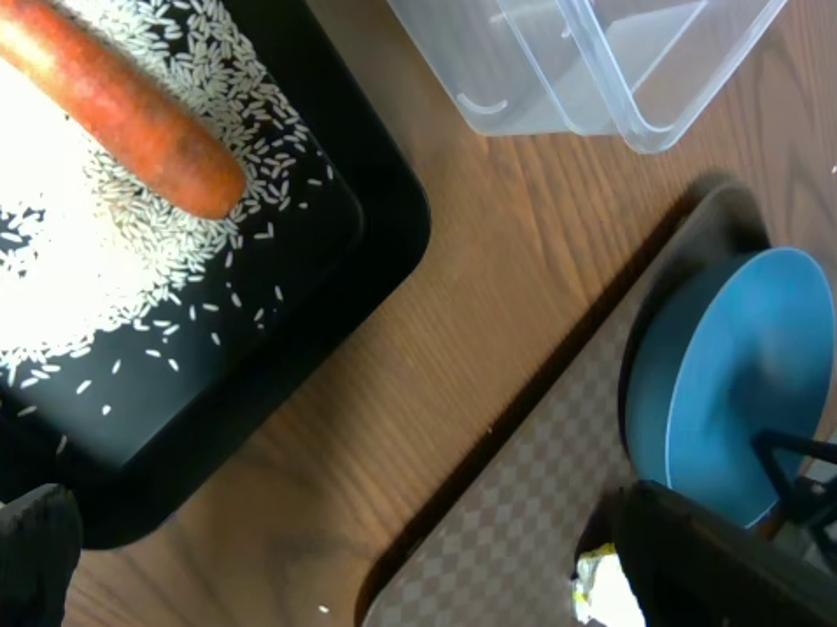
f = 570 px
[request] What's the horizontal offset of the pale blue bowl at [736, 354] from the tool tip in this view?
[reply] 292 millimeters right
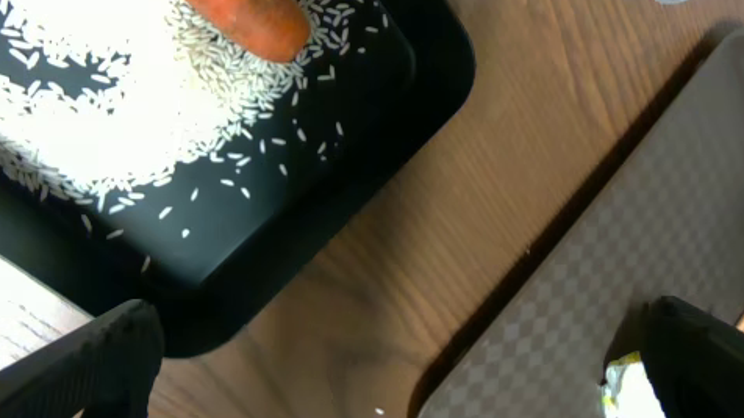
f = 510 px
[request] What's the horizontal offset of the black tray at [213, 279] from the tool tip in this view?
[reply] 86 millimeters left
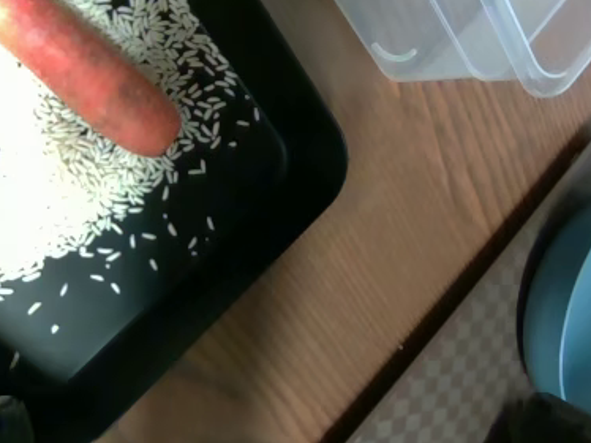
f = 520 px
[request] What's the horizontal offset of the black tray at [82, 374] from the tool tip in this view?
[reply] 86 millimeters left
